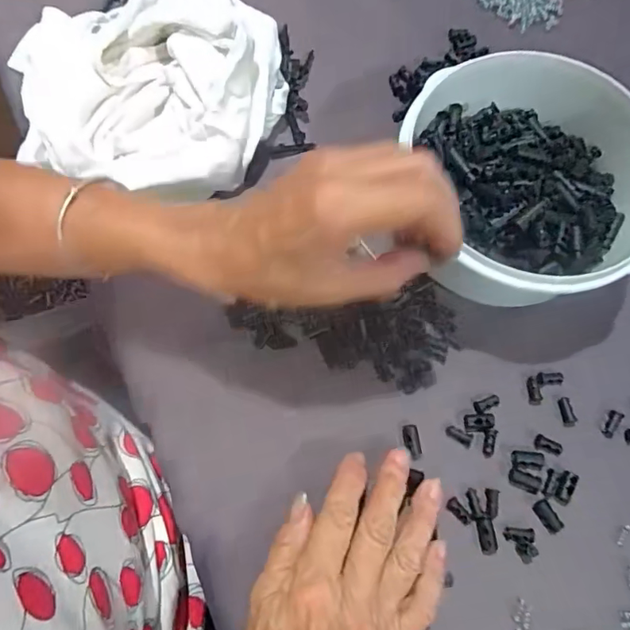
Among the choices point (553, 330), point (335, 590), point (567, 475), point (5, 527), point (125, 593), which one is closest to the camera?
point (5, 527)

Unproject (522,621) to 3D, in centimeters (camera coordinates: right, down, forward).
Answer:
(12.1, 17.9, 28.7)

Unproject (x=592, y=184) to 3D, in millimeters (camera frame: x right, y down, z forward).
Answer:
(185, -87, 327)

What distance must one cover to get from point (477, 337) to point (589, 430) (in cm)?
9.2

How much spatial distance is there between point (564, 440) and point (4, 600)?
12.46 inches

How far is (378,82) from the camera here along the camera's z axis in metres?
0.402

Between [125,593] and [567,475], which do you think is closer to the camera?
[125,593]

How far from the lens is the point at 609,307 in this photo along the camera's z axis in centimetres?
35.0

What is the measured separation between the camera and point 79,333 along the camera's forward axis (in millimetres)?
323

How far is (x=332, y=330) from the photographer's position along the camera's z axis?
33.8cm

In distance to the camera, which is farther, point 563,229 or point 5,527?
point 563,229

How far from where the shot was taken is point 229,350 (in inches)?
13.25

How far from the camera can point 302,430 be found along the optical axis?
0.320m

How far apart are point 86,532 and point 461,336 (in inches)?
10.20

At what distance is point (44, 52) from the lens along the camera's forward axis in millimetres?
379

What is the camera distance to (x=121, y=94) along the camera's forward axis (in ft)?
1.167

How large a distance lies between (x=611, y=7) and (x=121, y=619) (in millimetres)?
587

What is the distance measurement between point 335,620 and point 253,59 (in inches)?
14.03

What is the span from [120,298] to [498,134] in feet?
0.900

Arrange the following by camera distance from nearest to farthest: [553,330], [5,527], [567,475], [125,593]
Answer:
1. [5,527]
2. [125,593]
3. [567,475]
4. [553,330]

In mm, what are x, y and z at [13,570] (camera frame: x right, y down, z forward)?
(-132, 112, 213)

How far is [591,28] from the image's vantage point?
0.421 metres

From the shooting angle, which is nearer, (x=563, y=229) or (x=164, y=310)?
(x=563, y=229)
